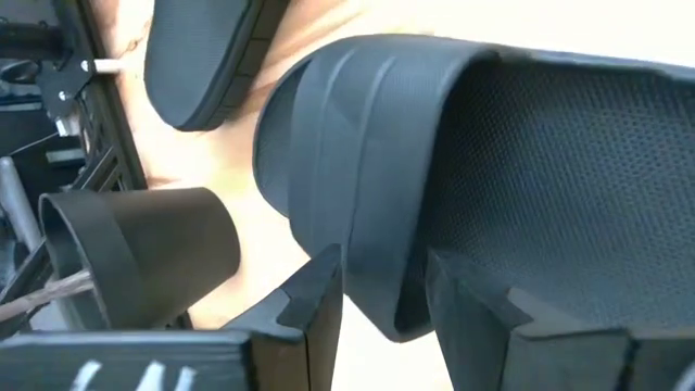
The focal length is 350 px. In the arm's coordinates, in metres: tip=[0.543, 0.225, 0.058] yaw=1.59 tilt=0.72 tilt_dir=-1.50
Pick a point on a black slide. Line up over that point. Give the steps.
Black slide: at (211, 34)
Spot straight below the gripper: (388, 256)
Error right in the picture ≈ -0.140 m
Error up in the picture ≈ 0.067 m
Picture right, in the arm's axes = (cos(yaw), sin(yaw)) = (cos(1.59), sin(1.59)) = (-0.019, 1.000)
Picture up, in the arm's axes = (-sin(yaw), cos(yaw)) = (-1.000, -0.019)
Move = error right × picture right + error up × picture up = -0.140 × (-0.019, 1.000) + 0.067 × (-1.000, -0.019) = (-0.064, -0.141) m
New position = tip + move = (0.543, 0.225) + (-0.064, -0.141) = (0.479, 0.084) m
Length of the move = √((-0.064)² + (-0.141)²) = 0.155 m
Lined up already (within 0.02 m)? 0.155 ≥ 0.02, so no
